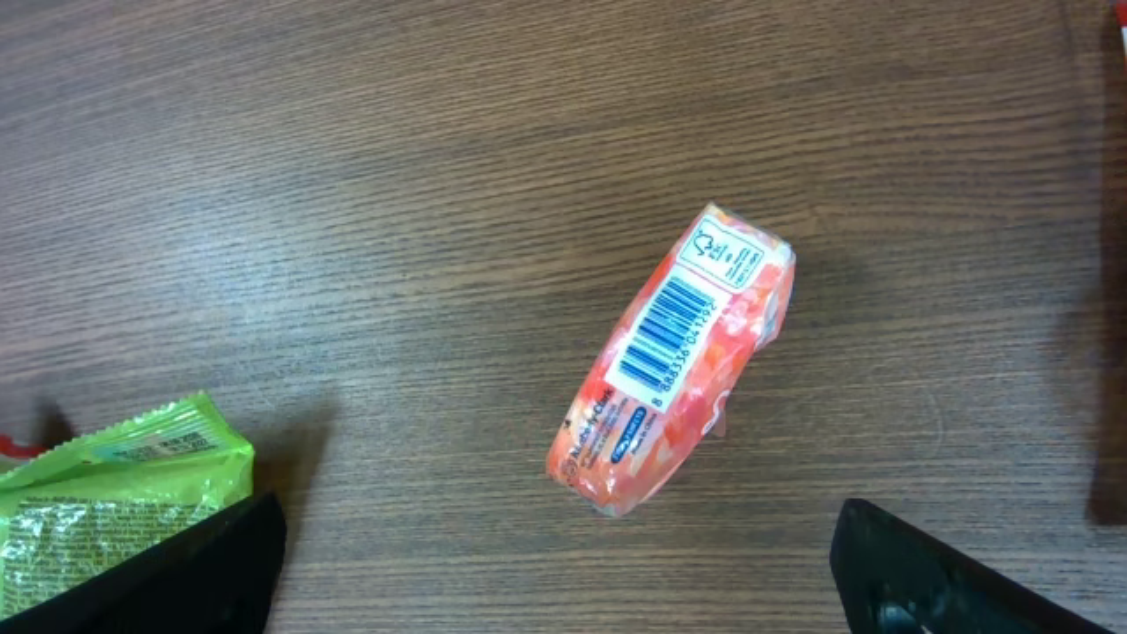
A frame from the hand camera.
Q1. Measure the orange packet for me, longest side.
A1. Roughly 7.2 centimetres at its longest.

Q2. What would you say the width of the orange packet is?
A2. Close to 3.1 centimetres.

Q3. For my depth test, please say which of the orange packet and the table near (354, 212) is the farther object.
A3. The table is more distant.

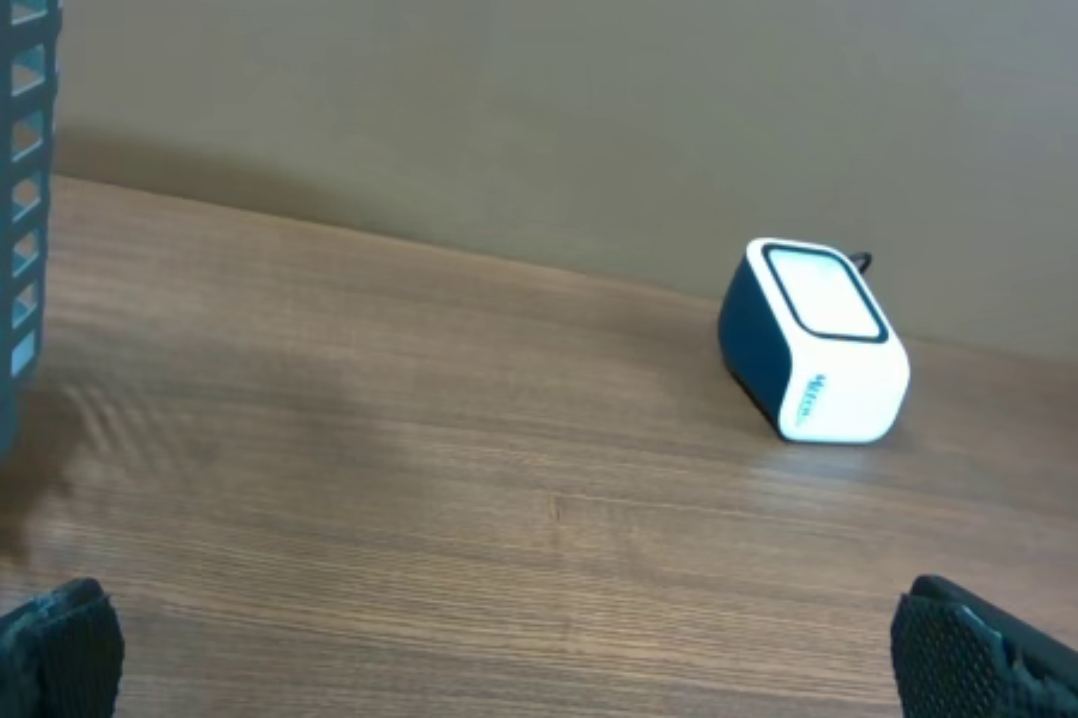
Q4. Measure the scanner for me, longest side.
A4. Roughly 14.7 centimetres at its longest.

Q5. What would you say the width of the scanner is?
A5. Close to 10.0 centimetres.

